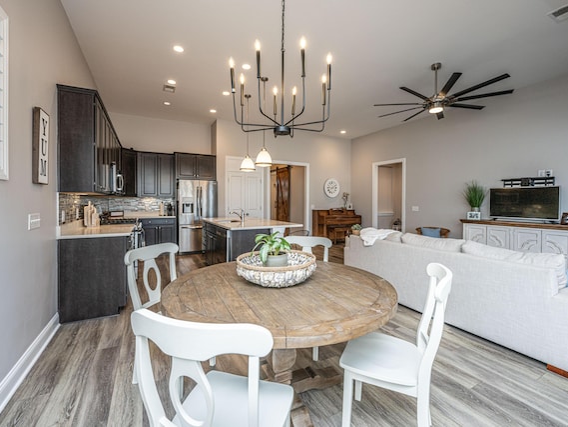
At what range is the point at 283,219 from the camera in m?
8.88

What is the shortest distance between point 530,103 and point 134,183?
24.7 ft

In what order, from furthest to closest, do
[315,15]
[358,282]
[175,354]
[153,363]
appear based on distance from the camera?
[315,15]
[153,363]
[358,282]
[175,354]

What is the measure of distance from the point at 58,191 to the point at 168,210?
3.68 metres

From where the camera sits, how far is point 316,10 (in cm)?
275

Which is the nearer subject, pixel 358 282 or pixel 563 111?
pixel 358 282

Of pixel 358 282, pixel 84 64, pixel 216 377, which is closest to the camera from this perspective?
pixel 216 377

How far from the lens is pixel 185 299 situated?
1303 millimetres

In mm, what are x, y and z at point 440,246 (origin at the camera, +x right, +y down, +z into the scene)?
(1586, 334, 2801)

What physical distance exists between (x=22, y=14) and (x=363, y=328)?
9.86ft

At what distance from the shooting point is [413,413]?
1623 millimetres

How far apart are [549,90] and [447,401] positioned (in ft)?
16.9

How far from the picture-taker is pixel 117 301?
290 cm

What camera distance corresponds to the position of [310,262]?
159 centimetres

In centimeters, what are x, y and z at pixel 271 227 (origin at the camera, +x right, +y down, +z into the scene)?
(-20, 21, 405)

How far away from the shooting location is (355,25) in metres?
3.02

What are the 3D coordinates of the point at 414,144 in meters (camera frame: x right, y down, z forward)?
(3.05, -1.61, 6.46)

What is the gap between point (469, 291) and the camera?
2.52 m

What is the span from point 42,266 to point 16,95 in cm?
134

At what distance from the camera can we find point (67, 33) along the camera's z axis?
2.92 meters

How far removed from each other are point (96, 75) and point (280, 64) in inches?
113

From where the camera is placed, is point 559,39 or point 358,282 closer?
point 358,282

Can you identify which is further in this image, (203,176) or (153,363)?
(203,176)
